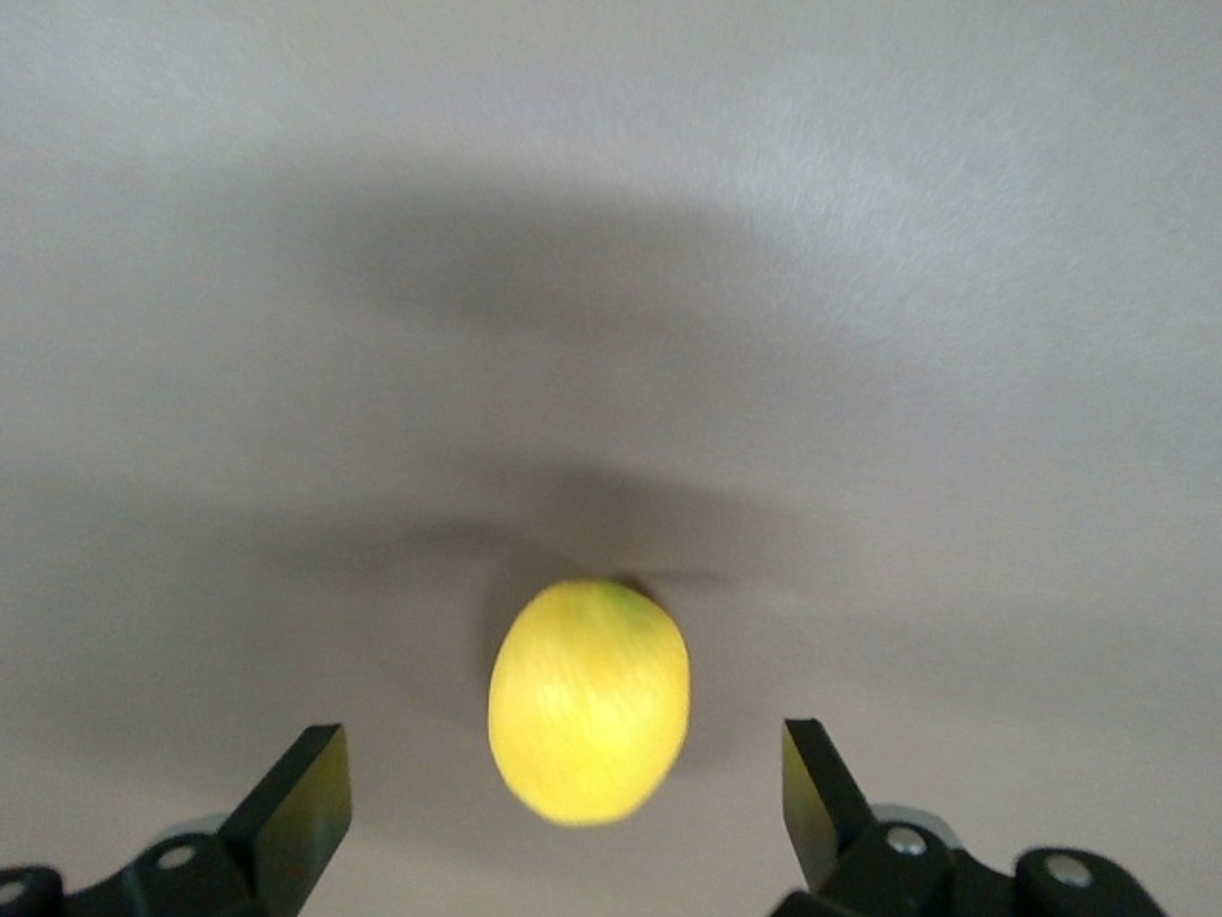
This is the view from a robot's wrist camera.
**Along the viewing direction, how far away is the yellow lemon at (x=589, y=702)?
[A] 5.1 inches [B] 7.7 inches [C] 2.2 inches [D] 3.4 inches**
B

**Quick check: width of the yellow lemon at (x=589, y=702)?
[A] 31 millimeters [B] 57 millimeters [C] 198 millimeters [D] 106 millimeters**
B

